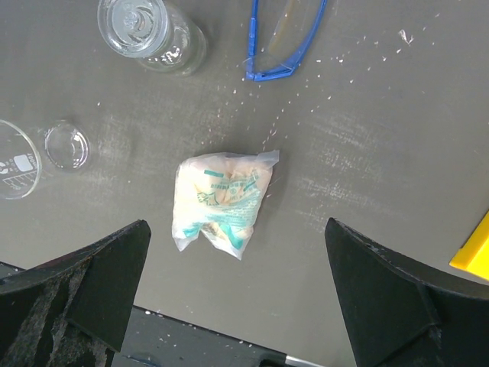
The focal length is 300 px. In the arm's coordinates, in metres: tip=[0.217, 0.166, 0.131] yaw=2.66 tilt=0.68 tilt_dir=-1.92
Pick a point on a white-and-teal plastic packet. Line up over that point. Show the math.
White-and-teal plastic packet: pixel (221, 187)
Going straight down, the gripper lands at: (250, 188)
Error right in the image ≈ -0.023 m
Error up in the image ≈ -0.001 m
Image right, in the arm's axes = (cos(yaw), sin(yaw)) = (cos(2.66), sin(2.66)) = (-0.886, 0.463)
Image up, in the arm's axes = (-sin(yaw), cos(yaw)) = (-0.463, -0.886)
Move = error right × image right + error up × image up = -0.023 × (-0.886, 0.463) + (-0.001) × (-0.463, -0.886) = (0.021, -0.010) m
New position = tip + move = (0.217, 0.166) + (0.021, -0.010) = (0.238, 0.156) m
Distance to move = √(0.021² + (-0.010)²) = 0.023 m
Lined up before the move (within 0.02 m)? 0.023 ≥ 0.02, so no
